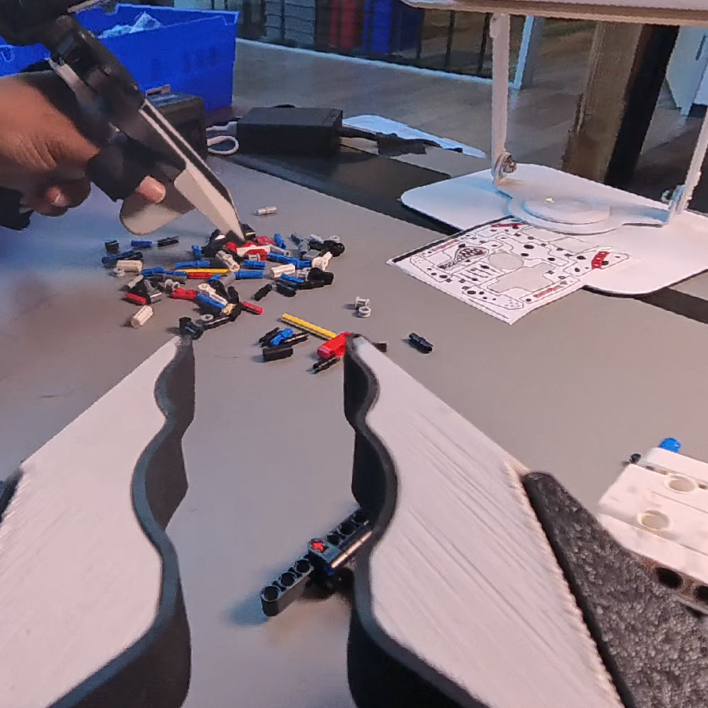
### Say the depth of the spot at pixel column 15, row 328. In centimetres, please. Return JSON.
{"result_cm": 36.7}

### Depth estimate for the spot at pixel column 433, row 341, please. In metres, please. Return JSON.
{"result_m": 0.376}

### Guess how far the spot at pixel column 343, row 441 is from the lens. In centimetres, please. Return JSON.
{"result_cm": 29.7}

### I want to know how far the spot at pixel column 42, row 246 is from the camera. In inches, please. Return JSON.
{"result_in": 18.3}

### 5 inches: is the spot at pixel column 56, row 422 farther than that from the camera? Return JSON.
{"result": true}

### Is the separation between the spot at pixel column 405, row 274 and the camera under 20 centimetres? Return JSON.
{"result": false}

